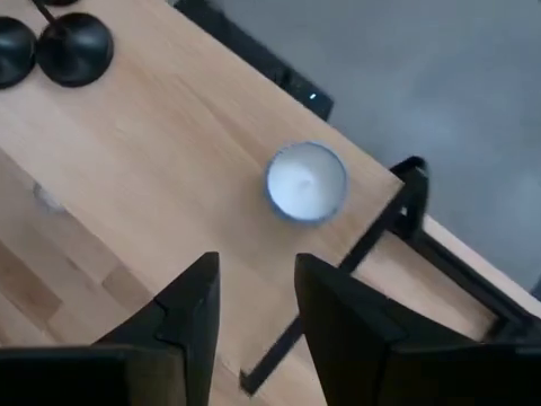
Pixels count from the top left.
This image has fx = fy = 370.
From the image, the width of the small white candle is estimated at 59 mm.
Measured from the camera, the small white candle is 271 mm away.
